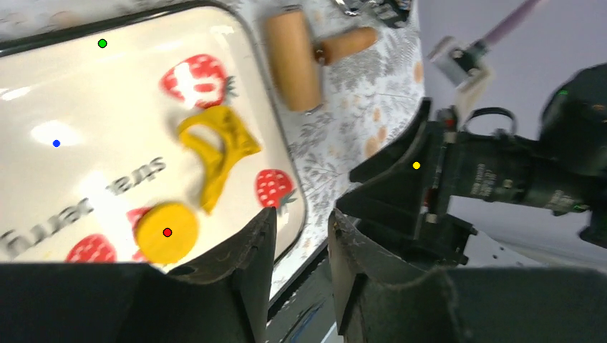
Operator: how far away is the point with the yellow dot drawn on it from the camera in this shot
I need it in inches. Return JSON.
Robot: {"estimate_in": 9.6}
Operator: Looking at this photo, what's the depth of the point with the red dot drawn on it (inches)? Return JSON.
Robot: {"estimate_in": 10.1}
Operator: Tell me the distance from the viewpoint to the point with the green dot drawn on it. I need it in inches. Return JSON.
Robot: {"estimate_in": 8.2}
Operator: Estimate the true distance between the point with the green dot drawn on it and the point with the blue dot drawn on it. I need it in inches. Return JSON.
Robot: {"estimate_in": 2.9}
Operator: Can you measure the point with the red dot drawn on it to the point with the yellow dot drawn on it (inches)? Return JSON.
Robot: {"estimate_in": 8.4}
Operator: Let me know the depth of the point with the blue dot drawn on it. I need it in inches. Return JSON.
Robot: {"estimate_in": 7.8}
